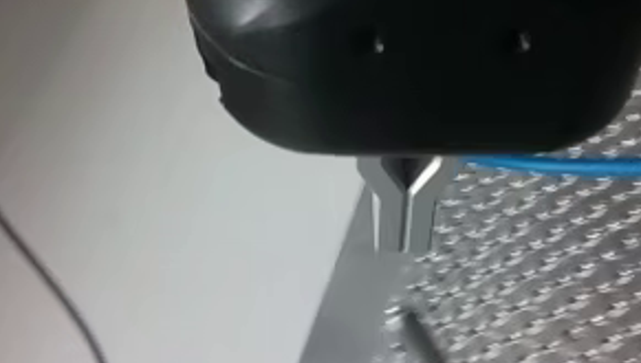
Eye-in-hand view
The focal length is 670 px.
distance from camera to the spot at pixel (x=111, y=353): 0.469 meters
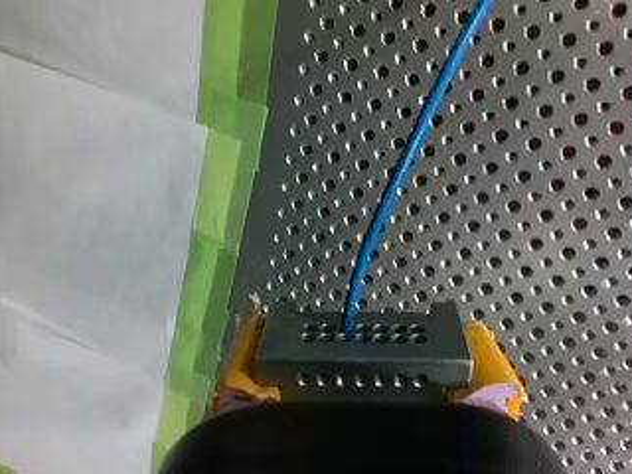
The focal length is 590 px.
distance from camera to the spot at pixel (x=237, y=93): 0.407 meters
